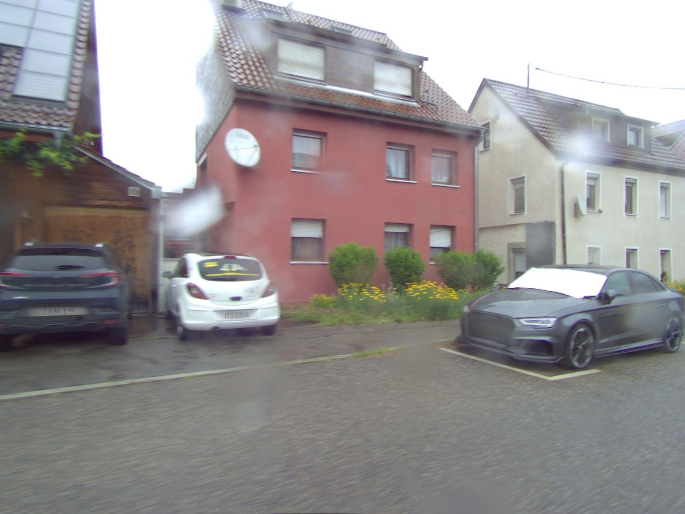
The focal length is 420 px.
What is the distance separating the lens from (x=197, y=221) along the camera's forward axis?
15690 mm

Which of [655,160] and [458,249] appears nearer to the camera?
[458,249]

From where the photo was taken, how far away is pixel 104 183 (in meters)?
9.48

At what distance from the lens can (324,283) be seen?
1189 centimetres

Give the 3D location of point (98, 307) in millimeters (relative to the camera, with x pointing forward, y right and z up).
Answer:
(5849, -3503, -694)

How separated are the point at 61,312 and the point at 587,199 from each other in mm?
21370

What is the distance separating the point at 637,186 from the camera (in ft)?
60.8

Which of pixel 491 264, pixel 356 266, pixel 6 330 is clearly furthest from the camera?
pixel 491 264

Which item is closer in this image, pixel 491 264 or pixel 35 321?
pixel 35 321

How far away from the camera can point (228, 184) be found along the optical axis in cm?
1107

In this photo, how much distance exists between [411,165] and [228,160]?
5.71 meters

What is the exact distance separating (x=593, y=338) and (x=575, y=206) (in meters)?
12.1

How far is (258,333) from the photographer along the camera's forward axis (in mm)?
7324

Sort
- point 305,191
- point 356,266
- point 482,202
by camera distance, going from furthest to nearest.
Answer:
point 482,202 → point 305,191 → point 356,266

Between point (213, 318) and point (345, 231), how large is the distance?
618 centimetres

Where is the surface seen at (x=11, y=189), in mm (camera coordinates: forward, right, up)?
(8620, -7071, 1385)

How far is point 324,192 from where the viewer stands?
11.9 m

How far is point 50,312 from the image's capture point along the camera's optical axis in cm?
552

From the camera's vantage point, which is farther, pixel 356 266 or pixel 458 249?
pixel 458 249

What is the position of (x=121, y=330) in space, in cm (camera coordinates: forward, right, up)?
(601, -325, -103)

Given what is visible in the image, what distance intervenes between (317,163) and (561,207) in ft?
32.3

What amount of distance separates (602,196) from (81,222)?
18291mm

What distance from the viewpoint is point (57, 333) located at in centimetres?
556
